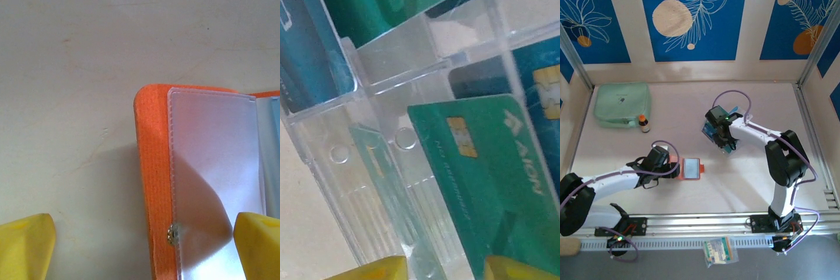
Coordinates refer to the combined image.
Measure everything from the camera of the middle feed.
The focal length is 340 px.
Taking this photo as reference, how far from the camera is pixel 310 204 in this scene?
5.26 inches

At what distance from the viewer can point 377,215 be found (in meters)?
0.137

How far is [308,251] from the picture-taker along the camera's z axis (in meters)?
0.136

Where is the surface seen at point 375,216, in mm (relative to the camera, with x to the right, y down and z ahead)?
(-18, 31, 137)

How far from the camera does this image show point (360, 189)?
13.4 cm

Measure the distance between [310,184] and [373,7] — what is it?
3.08 inches

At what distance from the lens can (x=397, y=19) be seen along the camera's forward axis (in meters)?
0.075

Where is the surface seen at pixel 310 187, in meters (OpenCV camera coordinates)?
(-0.041, 0.018, 0.133)

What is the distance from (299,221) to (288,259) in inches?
0.65

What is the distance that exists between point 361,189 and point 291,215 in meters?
0.028

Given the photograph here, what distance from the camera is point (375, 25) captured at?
0.080m

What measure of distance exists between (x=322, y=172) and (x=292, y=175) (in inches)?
0.45

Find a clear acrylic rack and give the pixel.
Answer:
[382,98]

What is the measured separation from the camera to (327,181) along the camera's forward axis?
0.132m

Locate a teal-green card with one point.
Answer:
(503,194)

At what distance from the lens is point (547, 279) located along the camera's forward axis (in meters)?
0.073
